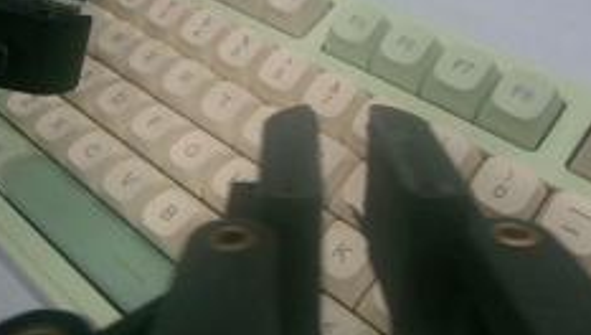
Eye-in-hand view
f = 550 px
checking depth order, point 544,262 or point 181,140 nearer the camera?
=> point 544,262
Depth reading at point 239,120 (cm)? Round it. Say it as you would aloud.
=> seventeen centimetres
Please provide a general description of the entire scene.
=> A keyboard with cream and green keycaps in a pale green case is seen at an angle. Two dark gripper jaws extend over the keys from the bottom of the view, and another dark part is visible at the upper left. The image is somewhat blurry, and a pale surface is visible beyond the keyboard.
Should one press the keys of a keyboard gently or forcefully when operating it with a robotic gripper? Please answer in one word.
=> Gently
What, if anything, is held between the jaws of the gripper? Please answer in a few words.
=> Nothing appears to be held.
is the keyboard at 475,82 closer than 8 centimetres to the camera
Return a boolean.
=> false
